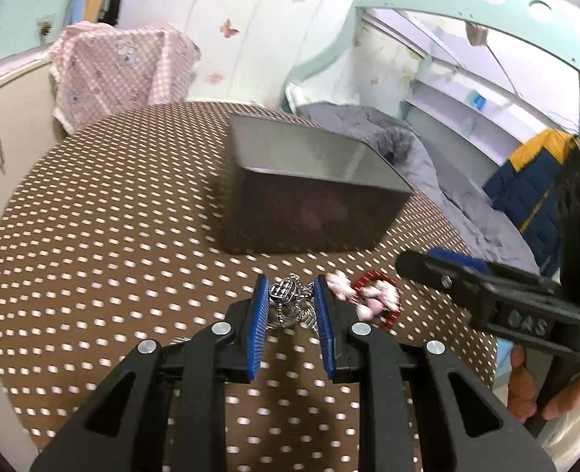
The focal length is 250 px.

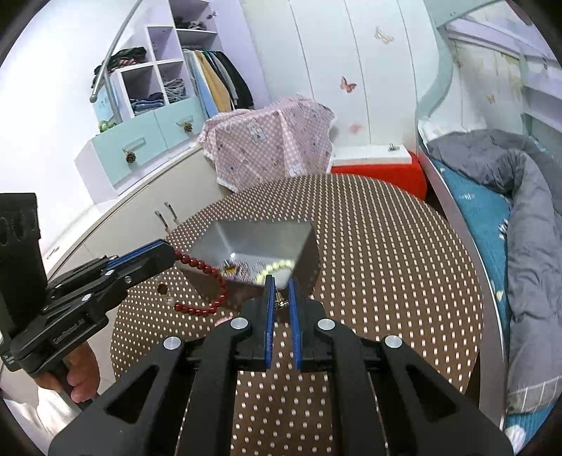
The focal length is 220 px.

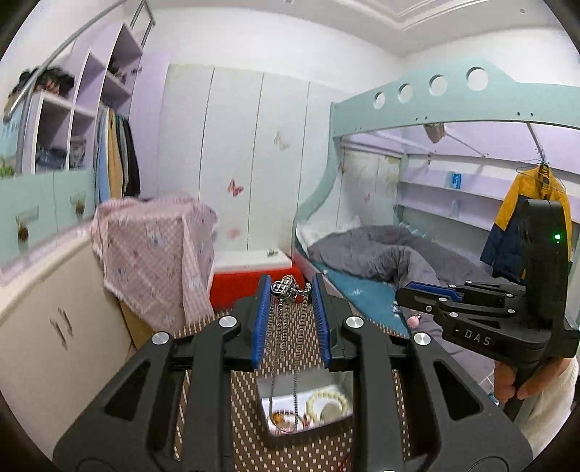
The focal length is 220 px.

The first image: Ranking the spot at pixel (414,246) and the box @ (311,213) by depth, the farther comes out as the spot at pixel (414,246).
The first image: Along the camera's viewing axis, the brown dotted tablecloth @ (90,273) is 11.3 cm out.
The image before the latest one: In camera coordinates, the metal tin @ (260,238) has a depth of 28.4 cm.
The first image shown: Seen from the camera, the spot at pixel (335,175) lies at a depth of 14.7 cm.
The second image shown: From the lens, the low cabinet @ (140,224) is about 74.8 cm away.
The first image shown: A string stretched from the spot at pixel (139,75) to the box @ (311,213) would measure 90.4 cm.
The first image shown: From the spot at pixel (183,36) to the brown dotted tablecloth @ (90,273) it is 125.7 cm.
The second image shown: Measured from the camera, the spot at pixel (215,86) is 110.1 cm away.
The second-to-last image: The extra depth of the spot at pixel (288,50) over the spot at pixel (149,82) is 36.8 cm.
